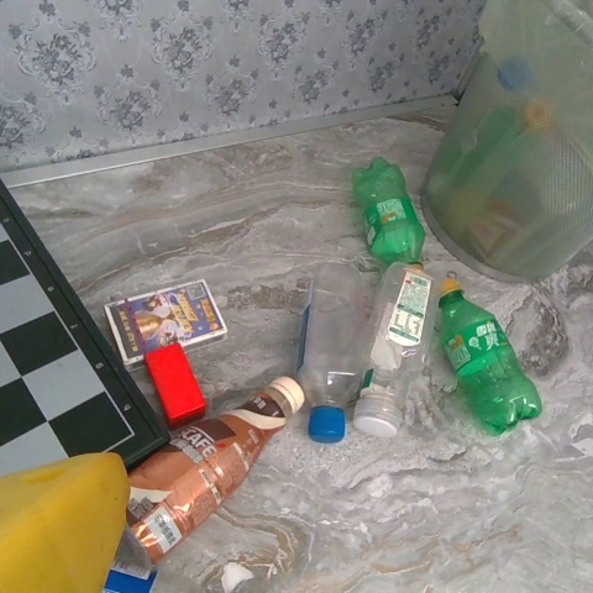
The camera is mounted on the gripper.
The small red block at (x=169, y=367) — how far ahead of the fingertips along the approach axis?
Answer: 25.4 cm.
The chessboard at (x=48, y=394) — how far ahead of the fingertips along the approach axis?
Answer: 20.6 cm.
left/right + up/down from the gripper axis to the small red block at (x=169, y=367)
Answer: Left 15.7 cm; down 14.6 cm.
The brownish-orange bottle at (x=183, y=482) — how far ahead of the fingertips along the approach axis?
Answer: 16.4 cm.
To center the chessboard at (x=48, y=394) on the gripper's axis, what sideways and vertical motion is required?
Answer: Left 22.5 cm; down 13.7 cm.
